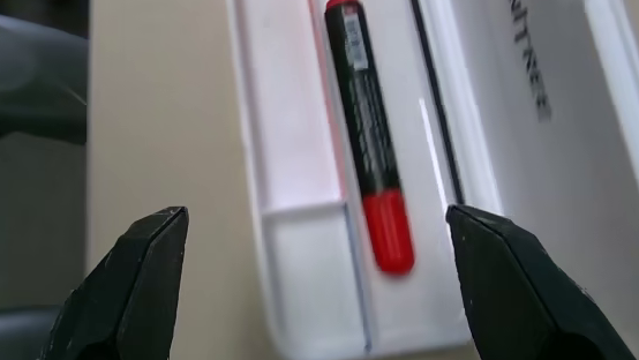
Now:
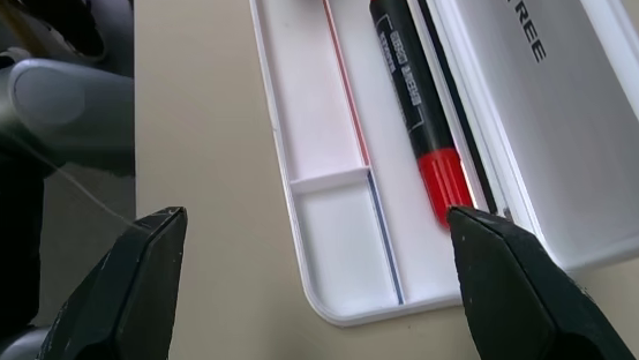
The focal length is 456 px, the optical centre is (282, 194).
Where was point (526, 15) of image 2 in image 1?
[534, 65]
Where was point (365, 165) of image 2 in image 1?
[341, 197]
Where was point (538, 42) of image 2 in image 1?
[544, 97]
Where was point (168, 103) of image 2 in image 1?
[129, 100]
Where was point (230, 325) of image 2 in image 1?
[187, 358]
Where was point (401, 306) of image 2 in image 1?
[368, 351]
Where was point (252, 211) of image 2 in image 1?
[216, 234]
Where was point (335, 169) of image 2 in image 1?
[309, 195]
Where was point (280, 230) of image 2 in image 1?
[247, 257]
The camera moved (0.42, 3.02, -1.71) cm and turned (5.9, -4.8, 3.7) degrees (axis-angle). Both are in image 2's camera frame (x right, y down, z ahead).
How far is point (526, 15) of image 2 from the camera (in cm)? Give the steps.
Match in image 1: (534, 65)
Lens distortion: small
With the camera's turn undone = (534, 65) rotated by (-5.9, 4.8, -3.7) degrees = (571, 92)
Disparity in y = 92 − 15 = 77 px
Pixels from centre = 92 − 194 = -102 px
Depth = (focal length × move down − pixels from centre × move ahead) / disparity = (456 × 3.02 − (-102) × (-1.71)) / 77 = (1377.12 − 174.42) / 77 = 1202.7 / 77 = 15.6 cm
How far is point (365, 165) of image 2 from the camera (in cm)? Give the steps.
Match in image 1: (341, 197)
Lens distortion: small
With the camera's turn undone = (341, 197) rotated by (-5.9, 4.8, -3.7) degrees = (382, 239)
Disparity in y = 239 − 165 = 74 px
Pixels from centre = 239 − 194 = 45 px
Depth = (focal length × move down − pixels from centre × move ahead) / disparity = (456 × 3.02 − 45 × (-1.71)) / 74 = (1377.12 − (-76.95)) / 74 = 1454.07 / 74 = 19.6 cm
